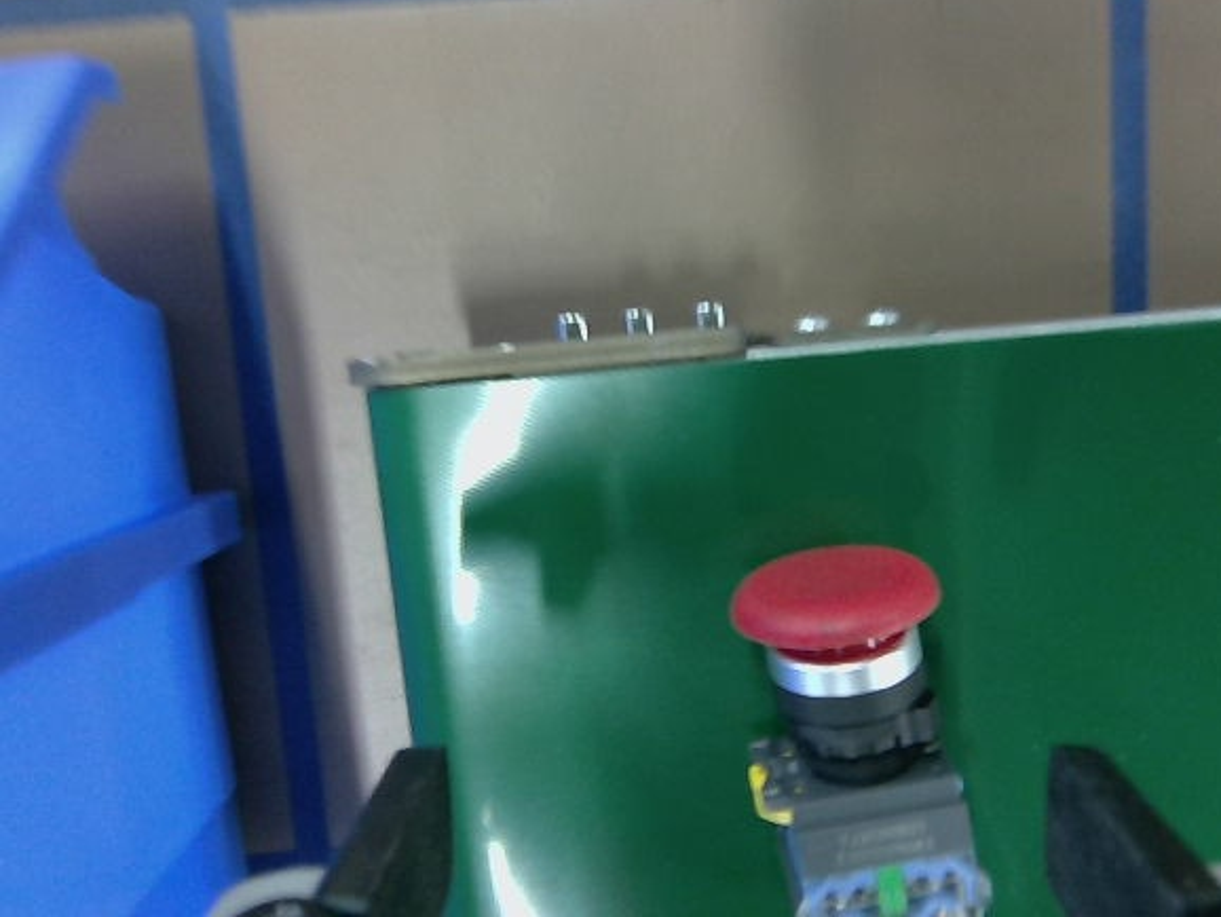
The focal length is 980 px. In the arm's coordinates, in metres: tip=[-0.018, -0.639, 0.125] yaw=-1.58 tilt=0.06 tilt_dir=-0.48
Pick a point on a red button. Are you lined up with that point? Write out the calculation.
Red button: pixel (848, 599)
Where the gripper would land: (735, 669)
Offset right in the image ≈ 0.023 m
Offset up in the image ≈ 0.017 m
Image right, in the arm's axes = (cos(yaw), sin(yaw)) = (cos(-1.58), sin(-1.58)) = (-0.009, -1.000)
Image up, in the arm's axes = (-sin(yaw), cos(yaw)) = (1.000, -0.009)
Move = offset right × image right + offset up × image up = 0.023 × (-0.009, -1.000) + 0.017 × (1.000, -0.009) = (0.017, -0.023) m
Goal = tip + move = (-0.018, -0.639) + (0.017, -0.023) = (-0.001, -0.662) m
Length of the move = √(0.017² + (-0.023)²) = 0.029 m
Lined up (within 0.02 m)? 0.029 ≥ 0.02, so no
